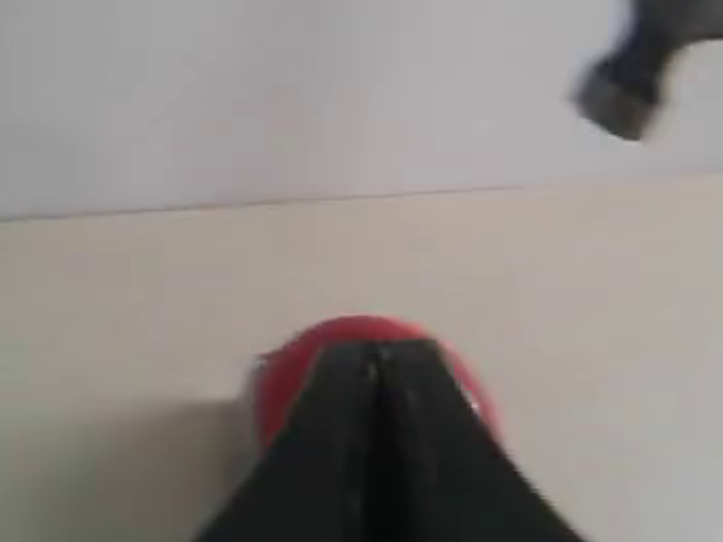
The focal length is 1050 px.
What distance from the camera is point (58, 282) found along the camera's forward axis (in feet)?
1.436

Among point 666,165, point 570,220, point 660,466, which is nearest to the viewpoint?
point 660,466

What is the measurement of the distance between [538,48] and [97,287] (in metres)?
0.297

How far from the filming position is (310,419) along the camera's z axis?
0.098 metres

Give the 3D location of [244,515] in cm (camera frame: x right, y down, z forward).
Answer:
(-0.9, 1.8, 8.3)

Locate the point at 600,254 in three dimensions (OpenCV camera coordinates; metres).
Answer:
(0.149, -0.010, 0.660)

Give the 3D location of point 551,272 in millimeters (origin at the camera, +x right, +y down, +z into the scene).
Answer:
(111, 0, 619)

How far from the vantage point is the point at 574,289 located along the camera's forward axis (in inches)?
24.09

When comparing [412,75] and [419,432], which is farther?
[412,75]

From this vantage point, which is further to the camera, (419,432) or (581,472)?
(581,472)

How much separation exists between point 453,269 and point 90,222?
0.662ft

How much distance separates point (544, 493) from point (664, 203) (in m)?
0.356

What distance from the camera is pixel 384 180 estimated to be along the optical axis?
0.597 meters

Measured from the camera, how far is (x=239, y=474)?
0.396 m

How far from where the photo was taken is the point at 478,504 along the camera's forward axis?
0.084 meters

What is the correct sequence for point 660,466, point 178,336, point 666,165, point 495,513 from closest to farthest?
1. point 495,513
2. point 178,336
3. point 660,466
4. point 666,165

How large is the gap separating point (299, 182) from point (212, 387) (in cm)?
15.5

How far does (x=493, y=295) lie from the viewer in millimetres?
576

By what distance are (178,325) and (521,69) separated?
271 mm

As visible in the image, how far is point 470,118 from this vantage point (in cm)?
60.6

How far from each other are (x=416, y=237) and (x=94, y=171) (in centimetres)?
20.1

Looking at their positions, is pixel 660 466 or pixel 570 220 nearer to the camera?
pixel 660 466

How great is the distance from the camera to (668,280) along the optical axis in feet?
2.177
